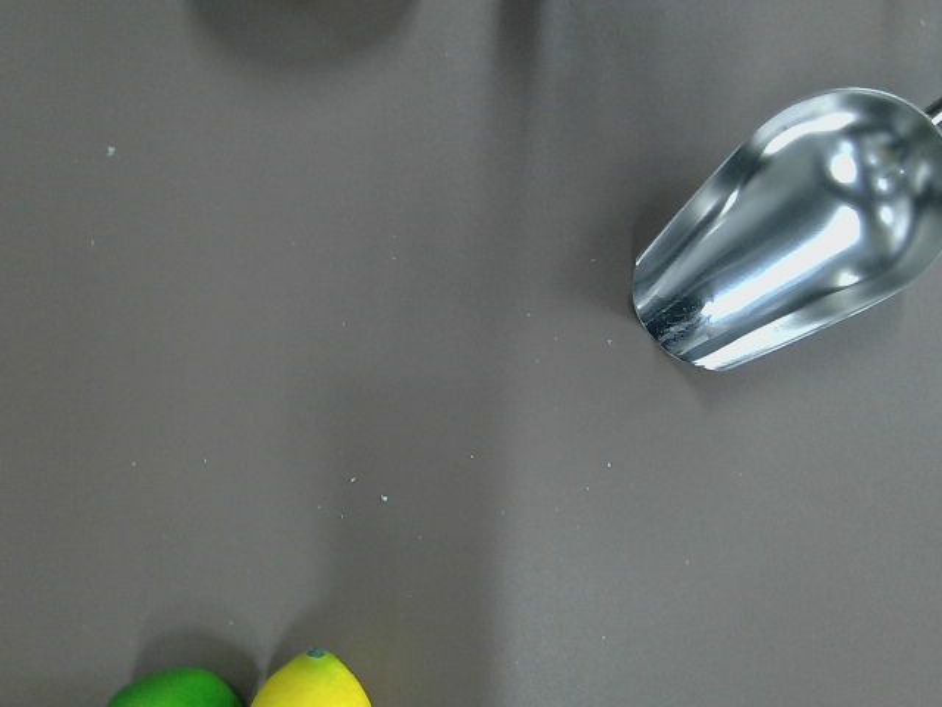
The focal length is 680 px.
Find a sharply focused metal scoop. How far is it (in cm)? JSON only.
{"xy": [816, 221], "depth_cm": 31.8}
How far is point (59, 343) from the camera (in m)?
0.39
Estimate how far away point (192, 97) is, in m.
0.38
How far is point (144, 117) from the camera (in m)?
0.38
